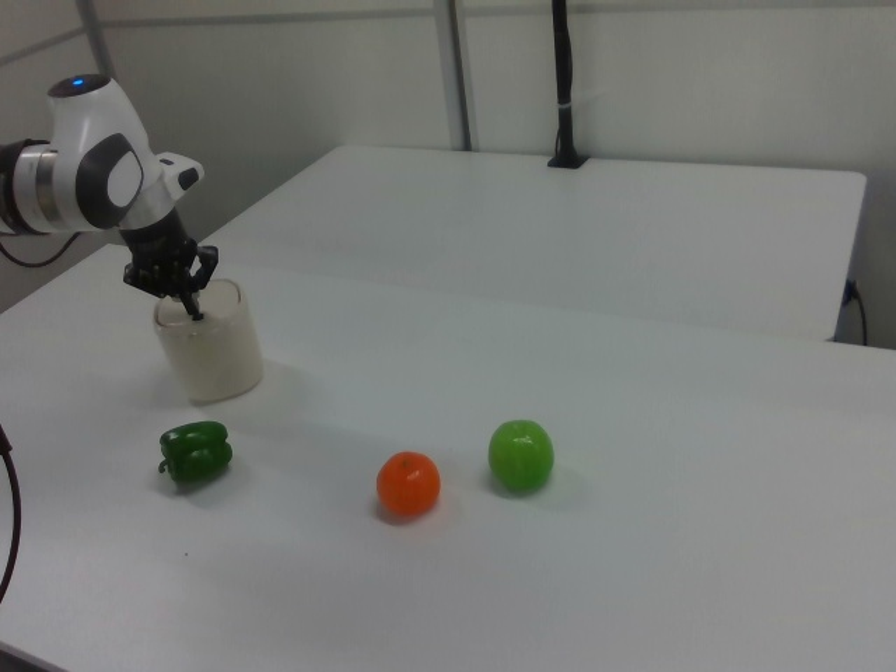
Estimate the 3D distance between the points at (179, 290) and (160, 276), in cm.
4.0
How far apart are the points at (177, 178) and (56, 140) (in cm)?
17.0
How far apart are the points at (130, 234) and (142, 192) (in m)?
0.071
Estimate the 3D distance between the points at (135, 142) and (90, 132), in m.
0.067
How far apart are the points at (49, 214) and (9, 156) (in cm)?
8.0
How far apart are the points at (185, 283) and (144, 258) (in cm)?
7.7
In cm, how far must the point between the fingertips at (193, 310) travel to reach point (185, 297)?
3.2
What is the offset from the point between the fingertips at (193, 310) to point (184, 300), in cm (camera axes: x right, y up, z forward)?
-0.5, 1.3, -2.9
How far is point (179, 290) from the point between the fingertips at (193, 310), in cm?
4.8
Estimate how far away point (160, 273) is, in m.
1.128
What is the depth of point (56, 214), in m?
0.910
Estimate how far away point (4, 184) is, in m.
0.905
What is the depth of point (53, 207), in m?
0.904
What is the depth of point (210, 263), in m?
1.140
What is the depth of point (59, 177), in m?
0.894
